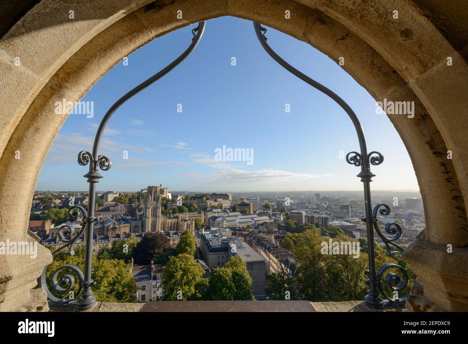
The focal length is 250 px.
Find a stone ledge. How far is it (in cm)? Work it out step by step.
Location: (235, 303)
Opposite edges: (52, 309), (403, 309)
Size in pixels = 403 − 52 = 351 px
Real size ≈ 140.6 cm
Depth = focal length × real size / size in pixels = 250 × 140.6 / 351 = 100.1 cm
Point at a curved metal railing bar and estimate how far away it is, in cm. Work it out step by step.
Location: (90, 217)
Opposite edges: (53, 304), (200, 23)
Size in pixels = √((200 − 53)² + (304 − 23)²) = 317 px
Real size ≈ 126.5 cm
Depth = focal length × real size / size in pixels = 250 × 126.5 / 317 = 99.8 cm
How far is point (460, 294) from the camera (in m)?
0.647
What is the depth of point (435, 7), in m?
0.648
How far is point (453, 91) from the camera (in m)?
0.630
